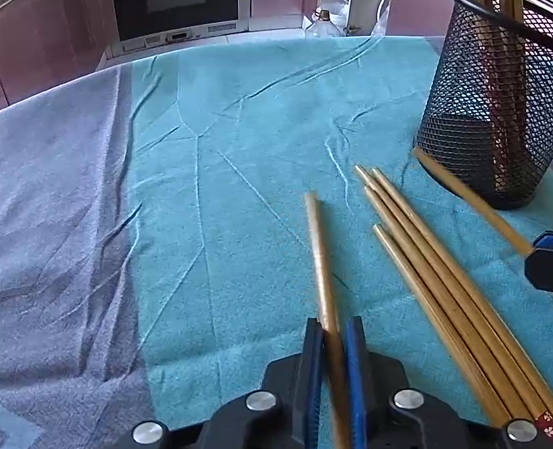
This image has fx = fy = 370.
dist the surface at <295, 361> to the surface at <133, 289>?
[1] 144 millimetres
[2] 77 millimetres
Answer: 2
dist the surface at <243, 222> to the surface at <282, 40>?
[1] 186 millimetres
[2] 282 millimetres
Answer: 1
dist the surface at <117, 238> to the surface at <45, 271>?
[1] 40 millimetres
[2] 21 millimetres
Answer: 1
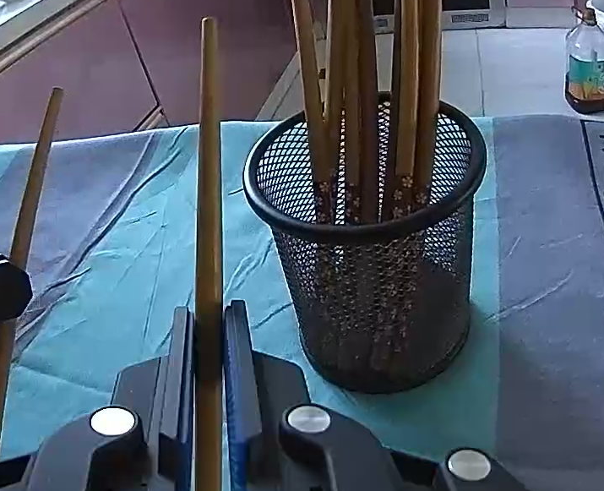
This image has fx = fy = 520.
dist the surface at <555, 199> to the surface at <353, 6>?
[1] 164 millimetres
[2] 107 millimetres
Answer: 1
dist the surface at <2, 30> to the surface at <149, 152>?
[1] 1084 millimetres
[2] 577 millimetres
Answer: 2
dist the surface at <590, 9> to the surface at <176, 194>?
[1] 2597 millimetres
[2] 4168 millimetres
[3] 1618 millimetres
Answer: 3
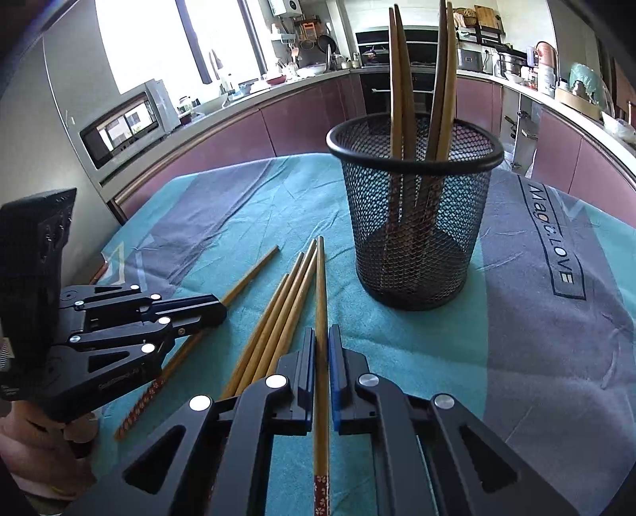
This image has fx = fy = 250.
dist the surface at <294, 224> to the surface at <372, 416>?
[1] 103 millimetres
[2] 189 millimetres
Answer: 2
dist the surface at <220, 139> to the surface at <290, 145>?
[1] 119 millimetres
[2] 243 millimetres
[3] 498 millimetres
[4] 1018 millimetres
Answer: 3
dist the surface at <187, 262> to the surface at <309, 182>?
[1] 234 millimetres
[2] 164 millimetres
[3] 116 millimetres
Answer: 2
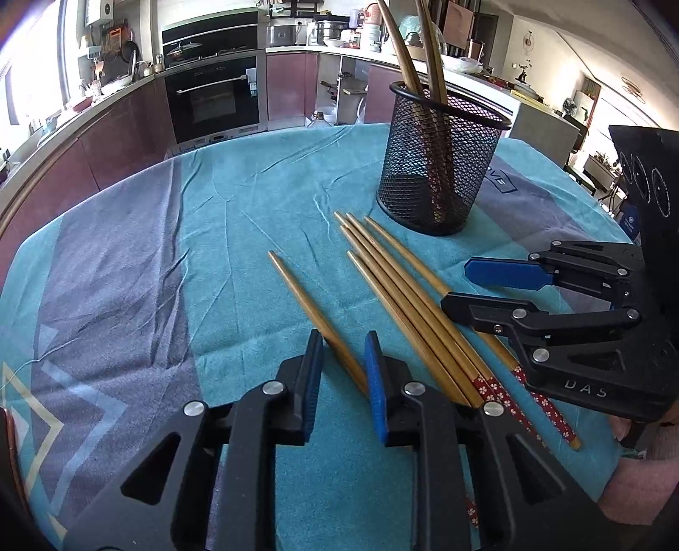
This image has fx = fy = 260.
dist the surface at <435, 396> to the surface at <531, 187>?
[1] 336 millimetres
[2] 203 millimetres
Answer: 1
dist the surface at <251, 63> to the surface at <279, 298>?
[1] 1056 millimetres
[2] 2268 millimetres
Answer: 2
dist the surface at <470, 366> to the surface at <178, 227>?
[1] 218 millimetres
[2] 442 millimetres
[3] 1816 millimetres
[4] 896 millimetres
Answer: 1
